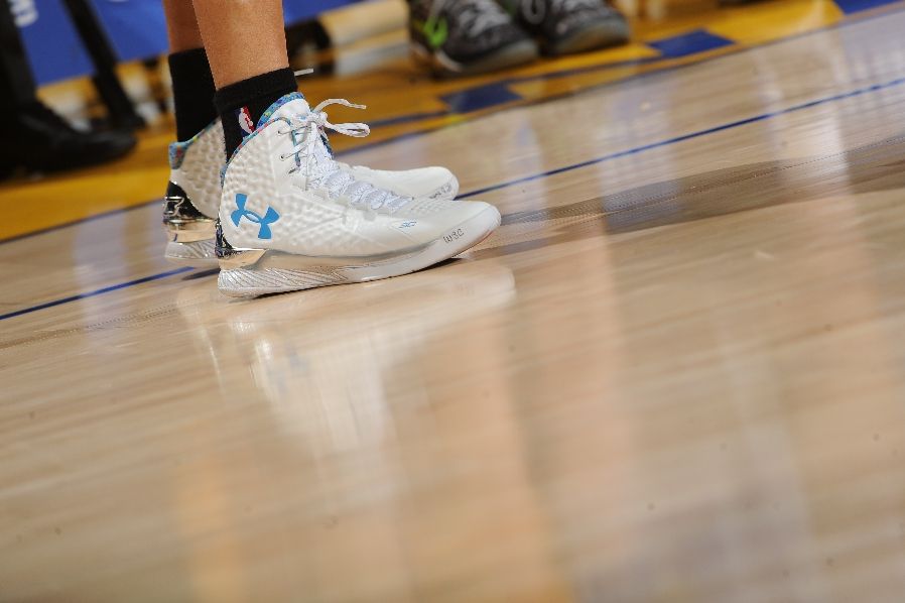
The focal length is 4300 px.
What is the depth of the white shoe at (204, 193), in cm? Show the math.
Edge pixels: (164, 254), (452, 172)
Actual span across the line of sight ≈ 31.8 cm
Span in pixels = √((452 − 164)² + (254 − 172)²) = 299 px
Depth = focal length × actual span ÷ span in pixels = 4300 × 31.8 ÷ 299 = 457.3 cm
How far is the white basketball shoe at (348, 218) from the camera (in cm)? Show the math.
Edge pixels: (218, 216), (501, 216)
Actual span across the line of sight ≈ 28.6 cm
Span in pixels = 501 − 218 = 283 px
Depth = focal length × actual span ÷ span in pixels = 4300 × 28.6 ÷ 283 = 434.6 cm
